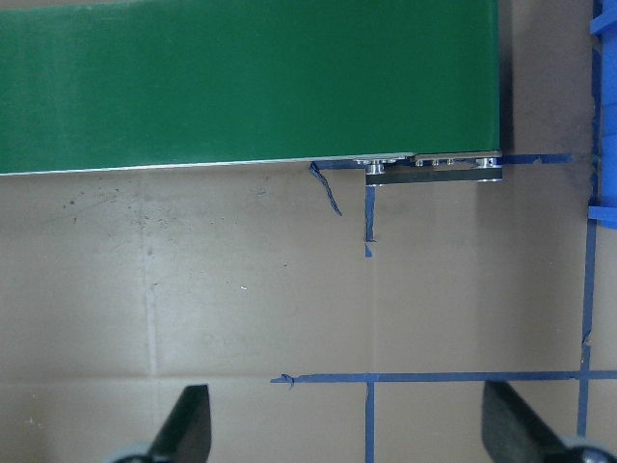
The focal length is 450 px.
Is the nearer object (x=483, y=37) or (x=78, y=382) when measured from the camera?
(x=483, y=37)

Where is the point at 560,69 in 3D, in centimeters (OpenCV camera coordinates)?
(26.1, -16.9, 46.6)

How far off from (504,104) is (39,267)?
1.778 feet

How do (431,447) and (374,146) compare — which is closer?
(374,146)

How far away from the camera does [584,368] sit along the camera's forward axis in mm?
498

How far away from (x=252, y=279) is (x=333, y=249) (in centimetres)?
9.6

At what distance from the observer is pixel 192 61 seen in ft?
1.35

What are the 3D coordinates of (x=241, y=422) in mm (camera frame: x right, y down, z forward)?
(-80, 220, 517)

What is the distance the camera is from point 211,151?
41.6cm

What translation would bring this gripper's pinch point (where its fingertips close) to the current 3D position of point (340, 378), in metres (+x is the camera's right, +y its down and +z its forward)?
(0.023, 0.109, 0.348)

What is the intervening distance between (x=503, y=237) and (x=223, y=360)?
340 millimetres

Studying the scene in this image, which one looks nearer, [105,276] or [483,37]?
[483,37]

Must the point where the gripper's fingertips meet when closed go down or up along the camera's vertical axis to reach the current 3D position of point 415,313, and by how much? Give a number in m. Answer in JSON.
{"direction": "down", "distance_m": 0.034}

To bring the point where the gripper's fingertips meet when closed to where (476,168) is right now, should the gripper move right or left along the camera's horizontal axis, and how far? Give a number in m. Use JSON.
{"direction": "right", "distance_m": 0.140}

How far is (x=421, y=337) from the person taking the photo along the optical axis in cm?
50.0

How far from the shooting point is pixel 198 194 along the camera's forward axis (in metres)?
0.49

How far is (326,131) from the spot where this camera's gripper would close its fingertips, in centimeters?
29.2

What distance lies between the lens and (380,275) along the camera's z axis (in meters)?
0.49

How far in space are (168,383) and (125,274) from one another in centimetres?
13.4

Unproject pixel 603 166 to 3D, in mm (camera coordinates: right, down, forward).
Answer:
(308, -68, 468)

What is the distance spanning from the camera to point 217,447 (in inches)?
20.50

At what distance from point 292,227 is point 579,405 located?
0.38 metres

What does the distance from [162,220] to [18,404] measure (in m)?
0.28

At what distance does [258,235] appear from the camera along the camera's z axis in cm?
49.5

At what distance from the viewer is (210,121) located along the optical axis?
414mm
